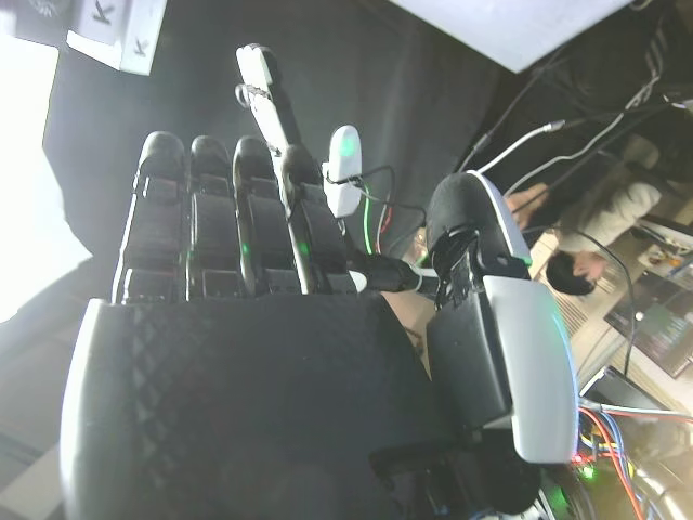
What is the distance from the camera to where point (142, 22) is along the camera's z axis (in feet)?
0.715

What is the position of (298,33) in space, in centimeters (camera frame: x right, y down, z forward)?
(-10.4, -51.3, 69.9)

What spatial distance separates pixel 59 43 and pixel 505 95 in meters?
0.956

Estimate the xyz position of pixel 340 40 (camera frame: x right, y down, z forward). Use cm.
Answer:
(-1.6, -51.6, 72.9)

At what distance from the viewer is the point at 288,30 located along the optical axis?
2.268ft

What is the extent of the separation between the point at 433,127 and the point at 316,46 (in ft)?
1.129

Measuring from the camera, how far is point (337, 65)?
754 mm

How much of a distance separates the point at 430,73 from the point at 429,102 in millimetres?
65

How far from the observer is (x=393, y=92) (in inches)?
31.99

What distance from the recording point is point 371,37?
738mm

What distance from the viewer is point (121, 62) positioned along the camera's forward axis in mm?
219

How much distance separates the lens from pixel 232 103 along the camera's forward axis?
726 millimetres

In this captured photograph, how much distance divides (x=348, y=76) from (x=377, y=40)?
0.097 metres

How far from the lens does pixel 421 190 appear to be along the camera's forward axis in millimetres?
962

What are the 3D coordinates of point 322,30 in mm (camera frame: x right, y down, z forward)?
(-55, -525, 709)

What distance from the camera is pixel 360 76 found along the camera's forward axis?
77.8cm
